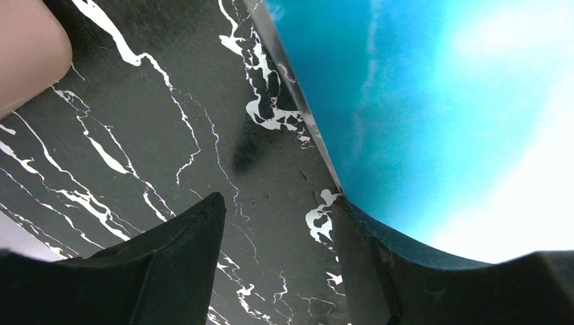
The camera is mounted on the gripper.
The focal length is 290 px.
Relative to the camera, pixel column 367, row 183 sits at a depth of 13.8 centimetres.
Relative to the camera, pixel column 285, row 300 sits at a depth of 22.4 centimetres.
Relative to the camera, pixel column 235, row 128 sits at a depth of 13.5 centimetres.
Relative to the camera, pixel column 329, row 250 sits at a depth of 17.6 centimetres.
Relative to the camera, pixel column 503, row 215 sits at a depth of 13.4 centimetres.
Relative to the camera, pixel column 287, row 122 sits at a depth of 12.7 centimetres.
